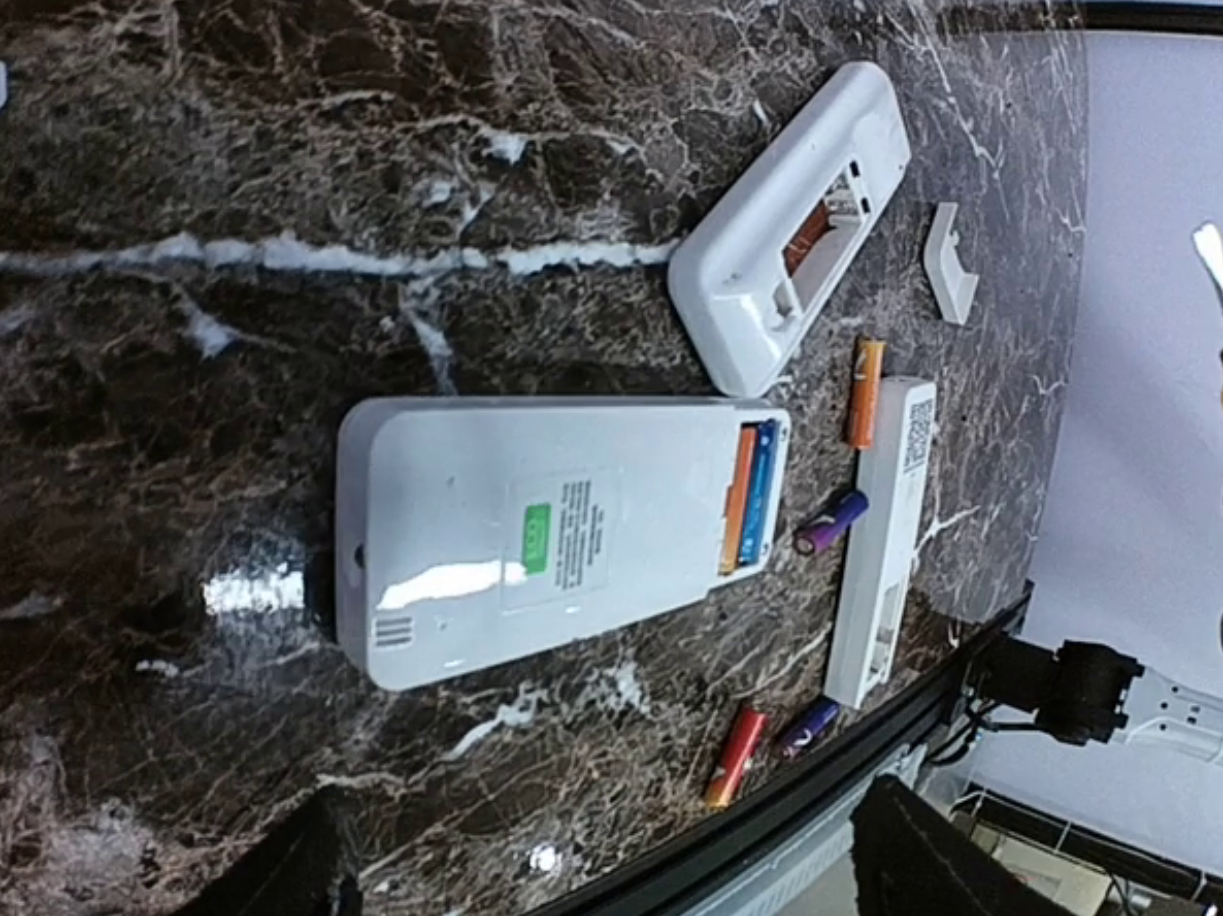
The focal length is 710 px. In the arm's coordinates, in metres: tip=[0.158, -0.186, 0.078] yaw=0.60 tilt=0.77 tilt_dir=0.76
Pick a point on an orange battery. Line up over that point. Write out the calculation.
Orange battery: at (869, 355)
Going straight down, the gripper lands at: (419, 677)
Offset right in the picture: about 0.198 m
Offset up in the picture: about 0.036 m
Picture right, in the arm's axes = (cos(yaw), sin(yaw)) = (cos(0.60), sin(0.60)) = (0.825, 0.565)
Picture up, in the arm's axes = (-sin(yaw), cos(yaw)) = (-0.565, 0.825)
Move = offset right * picture right + offset up * picture up = 0.198 * (0.825, 0.565) + 0.036 * (-0.565, 0.825) = (0.143, 0.142) m
New position = tip + move = (0.158, -0.186) + (0.143, 0.142) = (0.301, -0.044) m
Distance to move = sqrt(0.143^2 + 0.142^2) = 0.202 m
Lined up already (within 0.02 m)? 0.202 >= 0.02, so no
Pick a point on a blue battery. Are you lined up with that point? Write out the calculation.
Blue battery: at (823, 710)
Going straight down, the gripper lands at: (419, 677)
Offset right in the picture: about 0.196 m
Offset up in the picture: about -0.126 m
Picture right, in the arm's axes = (cos(yaw), sin(yaw)) = (cos(0.60), sin(0.60)) = (0.825, 0.565)
Picture up, in the arm's axes = (-sin(yaw), cos(yaw)) = (-0.565, 0.825)
Move = offset right * picture right + offset up * picture up = 0.196 * (0.825, 0.565) + (-0.126) * (-0.565, 0.825) = (0.233, 0.007) m
New position = tip + move = (0.158, -0.186) + (0.233, 0.007) = (0.391, -0.179) m
Distance to move = sqrt(0.233^2 + 0.007^2) = 0.233 m
Lined up (within 0.02 m)? 0.233 >= 0.02, so no
